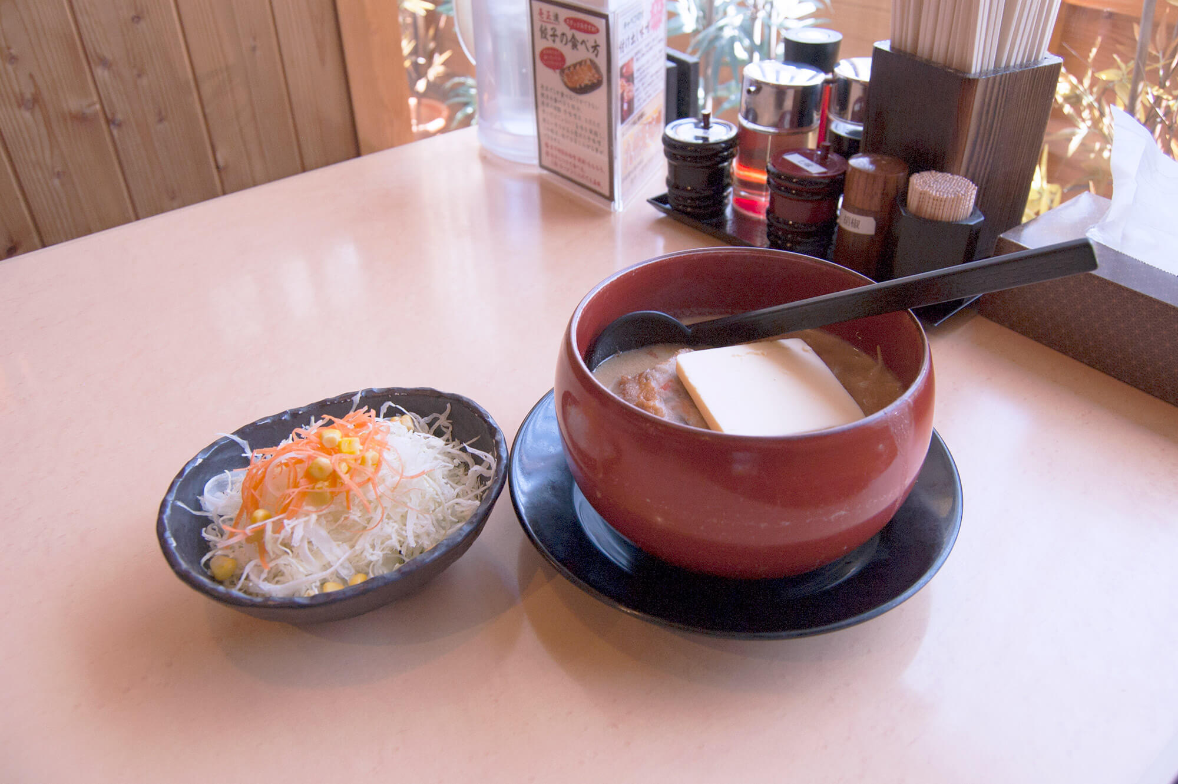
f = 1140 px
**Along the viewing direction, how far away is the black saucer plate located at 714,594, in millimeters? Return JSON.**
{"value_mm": 447}

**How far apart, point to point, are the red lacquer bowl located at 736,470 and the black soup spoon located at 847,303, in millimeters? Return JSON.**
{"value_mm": 103}

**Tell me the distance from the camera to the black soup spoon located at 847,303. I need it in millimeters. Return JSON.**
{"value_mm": 466}

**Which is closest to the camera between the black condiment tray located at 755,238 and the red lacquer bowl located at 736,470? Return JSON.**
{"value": "red lacquer bowl"}

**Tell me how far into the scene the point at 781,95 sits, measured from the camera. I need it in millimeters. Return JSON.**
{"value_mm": 711}

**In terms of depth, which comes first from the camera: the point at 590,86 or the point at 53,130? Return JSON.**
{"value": "point at 590,86"}

